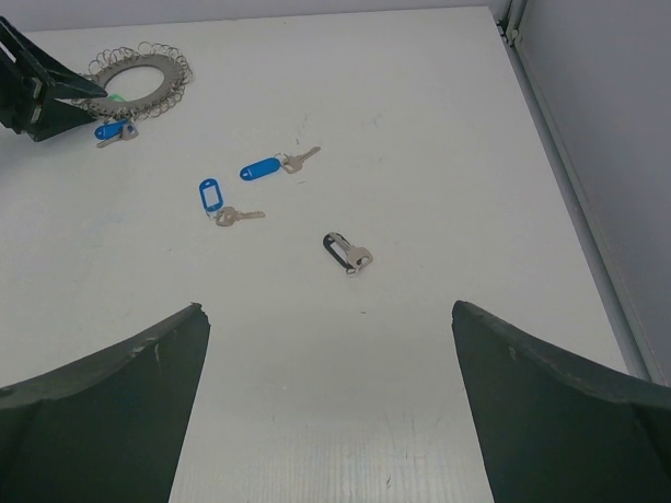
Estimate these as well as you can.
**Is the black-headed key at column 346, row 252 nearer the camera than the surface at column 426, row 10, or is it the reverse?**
The nearer to the camera, of the black-headed key at column 346, row 252 and the surface at column 426, row 10, is the black-headed key at column 346, row 252.

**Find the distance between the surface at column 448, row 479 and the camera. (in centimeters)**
The distance between the lens and the surface at column 448, row 479 is 31.9 cm.

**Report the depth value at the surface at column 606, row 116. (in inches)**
From the lens, the surface at column 606, row 116 is about 18.3 in away.

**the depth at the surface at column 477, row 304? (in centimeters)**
The surface at column 477, row 304 is at a depth of 39.6 cm.

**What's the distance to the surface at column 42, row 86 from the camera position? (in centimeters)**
The z-distance from the camera to the surface at column 42, row 86 is 47.4 cm.

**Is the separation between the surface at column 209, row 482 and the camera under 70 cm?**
yes

